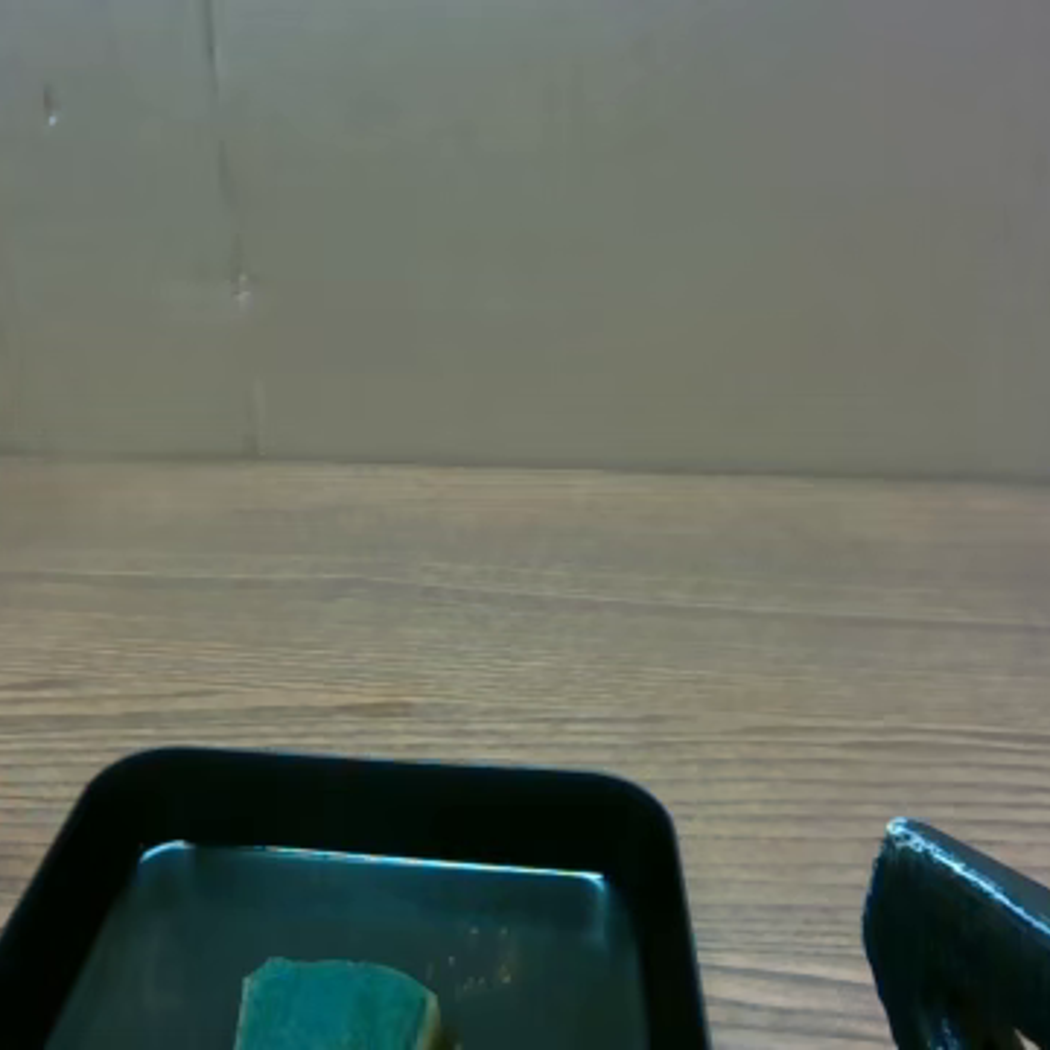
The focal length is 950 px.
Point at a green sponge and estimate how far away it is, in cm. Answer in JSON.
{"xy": [316, 1004], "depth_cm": 24.5}
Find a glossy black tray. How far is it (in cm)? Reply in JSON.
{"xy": [479, 876], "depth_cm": 31.9}
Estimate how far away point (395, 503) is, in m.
0.59
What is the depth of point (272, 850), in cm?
33.2
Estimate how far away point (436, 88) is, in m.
0.53
